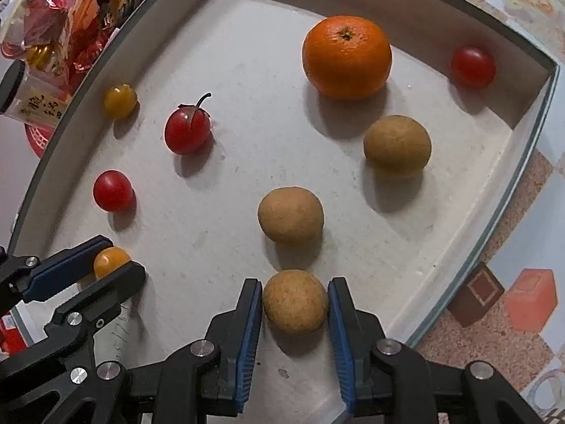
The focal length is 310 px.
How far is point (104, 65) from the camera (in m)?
0.148
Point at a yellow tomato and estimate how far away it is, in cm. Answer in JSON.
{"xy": [112, 261], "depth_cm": 13.9}
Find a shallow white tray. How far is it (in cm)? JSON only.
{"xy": [525, 147], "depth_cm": 9.0}
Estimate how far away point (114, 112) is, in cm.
15.7
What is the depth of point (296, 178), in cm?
13.7
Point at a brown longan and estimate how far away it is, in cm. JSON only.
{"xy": [295, 301], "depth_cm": 10.7}
